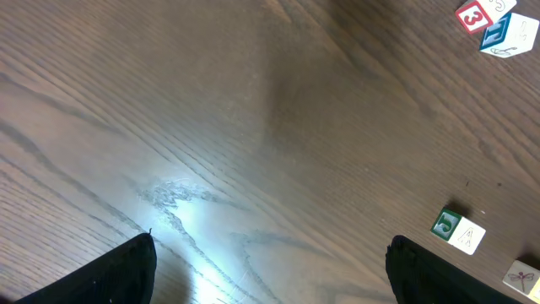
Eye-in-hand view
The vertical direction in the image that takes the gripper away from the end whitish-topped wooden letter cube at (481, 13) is down.
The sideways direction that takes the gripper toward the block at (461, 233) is right.
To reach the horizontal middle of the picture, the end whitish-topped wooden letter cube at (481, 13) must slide left.
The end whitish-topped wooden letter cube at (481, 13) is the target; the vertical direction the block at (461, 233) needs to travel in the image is up.
